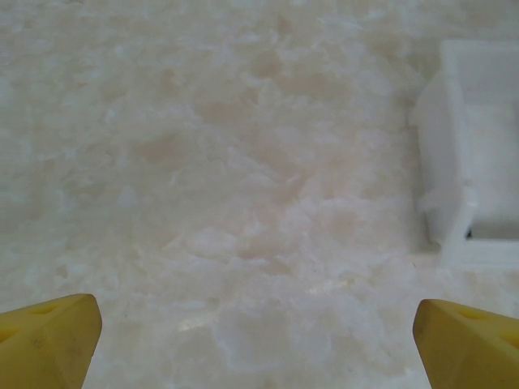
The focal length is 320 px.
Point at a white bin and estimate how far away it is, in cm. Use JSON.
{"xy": [464, 188], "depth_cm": 22.5}
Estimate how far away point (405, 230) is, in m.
0.30
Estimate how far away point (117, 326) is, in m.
0.28
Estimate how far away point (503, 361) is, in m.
0.06
